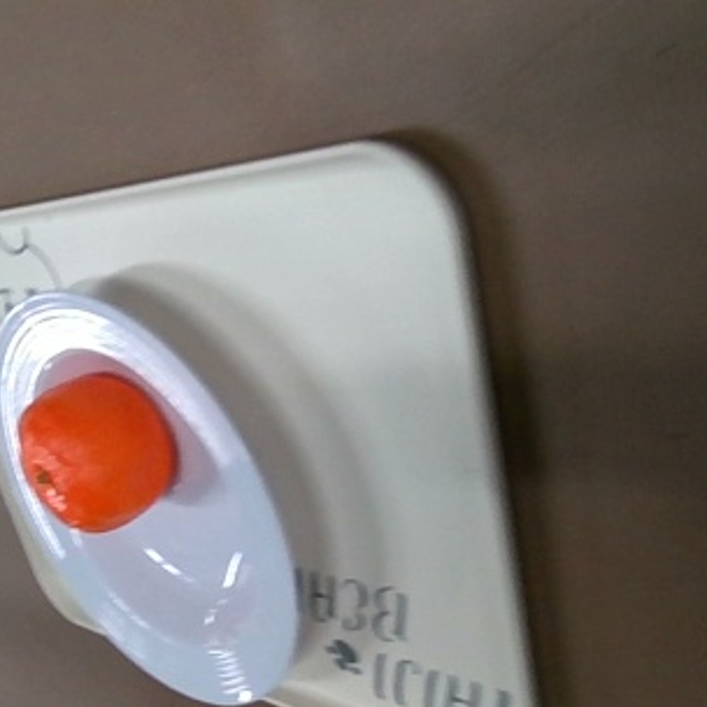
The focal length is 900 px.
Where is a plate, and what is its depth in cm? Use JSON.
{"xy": [198, 603], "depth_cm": 48.2}
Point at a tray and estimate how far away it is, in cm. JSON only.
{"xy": [373, 324], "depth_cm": 32.4}
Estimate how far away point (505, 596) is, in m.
0.34
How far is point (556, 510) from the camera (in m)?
0.31
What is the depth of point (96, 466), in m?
0.41
